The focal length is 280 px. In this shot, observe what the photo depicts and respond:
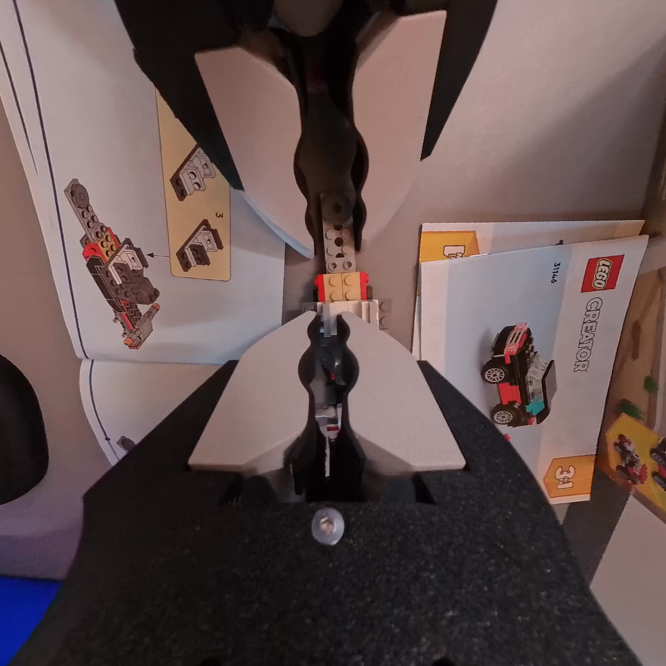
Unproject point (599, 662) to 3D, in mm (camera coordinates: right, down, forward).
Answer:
(37, 45, 38)

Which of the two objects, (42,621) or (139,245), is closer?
(42,621)

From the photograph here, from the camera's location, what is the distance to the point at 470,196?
0.500 feet

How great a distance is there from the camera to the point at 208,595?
0.042 meters

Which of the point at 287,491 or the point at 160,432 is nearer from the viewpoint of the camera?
the point at 160,432

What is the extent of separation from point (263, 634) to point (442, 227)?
171 mm

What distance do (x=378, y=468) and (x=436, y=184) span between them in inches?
5.77

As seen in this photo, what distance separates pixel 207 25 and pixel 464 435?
4.82 inches

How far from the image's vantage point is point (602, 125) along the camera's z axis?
143 mm

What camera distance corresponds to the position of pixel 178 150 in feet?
0.467

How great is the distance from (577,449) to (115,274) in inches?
12.94

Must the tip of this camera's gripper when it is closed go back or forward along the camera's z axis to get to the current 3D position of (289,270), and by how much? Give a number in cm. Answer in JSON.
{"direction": "forward", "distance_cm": 1.9}

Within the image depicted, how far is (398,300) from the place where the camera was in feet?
0.559

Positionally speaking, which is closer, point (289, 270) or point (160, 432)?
point (160, 432)

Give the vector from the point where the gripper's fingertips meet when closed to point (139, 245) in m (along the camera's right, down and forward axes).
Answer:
(-0.106, -0.041, 0.011)

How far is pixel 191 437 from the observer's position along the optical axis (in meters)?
0.070

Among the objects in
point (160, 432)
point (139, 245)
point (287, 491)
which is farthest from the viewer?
point (287, 491)

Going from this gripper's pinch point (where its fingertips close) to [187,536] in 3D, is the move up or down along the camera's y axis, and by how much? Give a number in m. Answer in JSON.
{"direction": "down", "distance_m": 0.043}

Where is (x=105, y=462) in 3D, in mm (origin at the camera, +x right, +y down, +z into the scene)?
(-164, 93, 201)

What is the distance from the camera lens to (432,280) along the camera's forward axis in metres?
0.163

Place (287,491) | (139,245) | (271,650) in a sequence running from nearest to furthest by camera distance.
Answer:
(271,650), (139,245), (287,491)

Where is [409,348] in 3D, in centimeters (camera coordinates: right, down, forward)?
(4.9, 1.0, 18.1)

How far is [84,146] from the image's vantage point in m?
0.141

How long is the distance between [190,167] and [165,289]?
0.221ft

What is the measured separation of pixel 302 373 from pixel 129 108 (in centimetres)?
15.7

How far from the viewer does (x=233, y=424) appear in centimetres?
7.3

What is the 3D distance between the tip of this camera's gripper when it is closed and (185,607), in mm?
116
